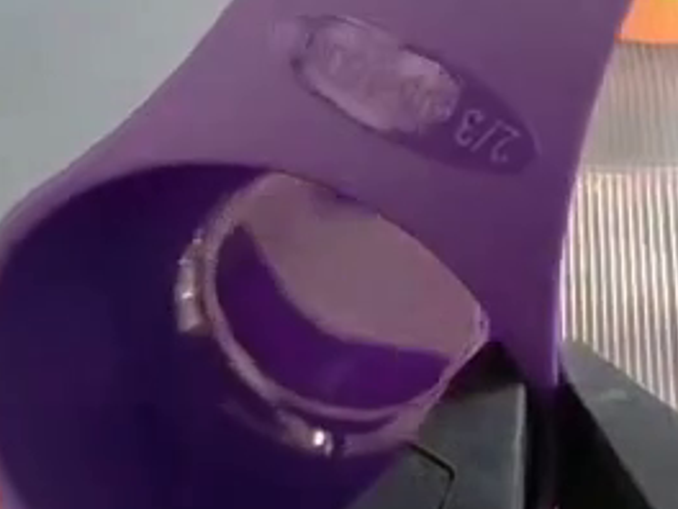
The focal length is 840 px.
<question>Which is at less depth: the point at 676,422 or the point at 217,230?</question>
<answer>point at 676,422</answer>
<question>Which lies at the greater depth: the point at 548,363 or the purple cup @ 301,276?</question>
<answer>purple cup @ 301,276</answer>
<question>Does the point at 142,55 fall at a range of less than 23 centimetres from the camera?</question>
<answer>No</answer>
